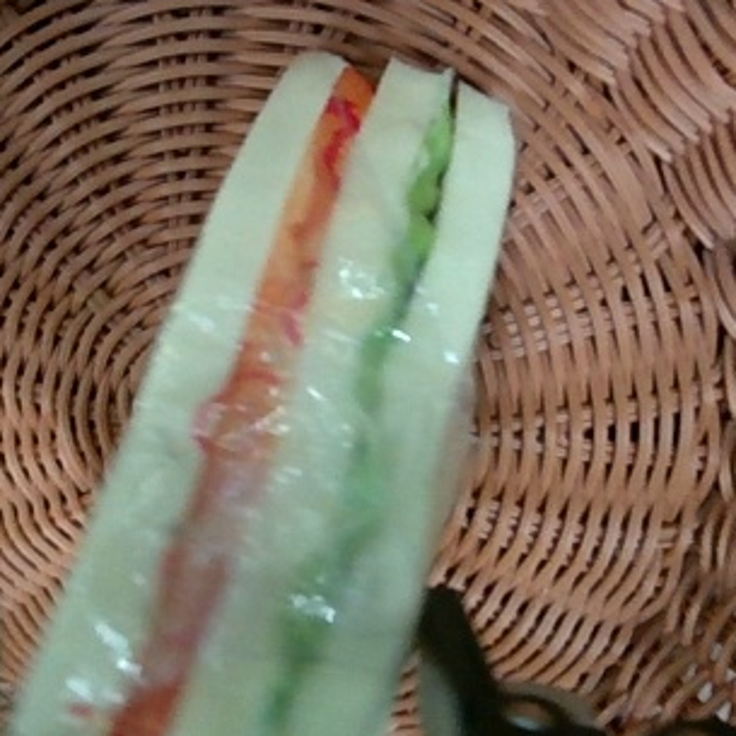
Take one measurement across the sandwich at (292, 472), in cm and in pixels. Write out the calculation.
Physical span ≈ 5.4 cm
Endpoints: (131, 414), (439, 525)
Span in the image = √((439 - 131)² + (525 - 414)²) = 327 px
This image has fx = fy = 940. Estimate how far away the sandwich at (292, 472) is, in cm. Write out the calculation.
Distance = focal length · physical span / span in the image = 940 · 5.4 / 327 = 15.5 cm
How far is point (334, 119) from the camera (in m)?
0.174
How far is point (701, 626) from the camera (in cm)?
20.2
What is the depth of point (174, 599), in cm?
14.5
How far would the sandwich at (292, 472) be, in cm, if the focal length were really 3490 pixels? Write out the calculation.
Distance = focal length · physical span / span in the image = 3490 · 5.4 / 327 = 57.6 cm
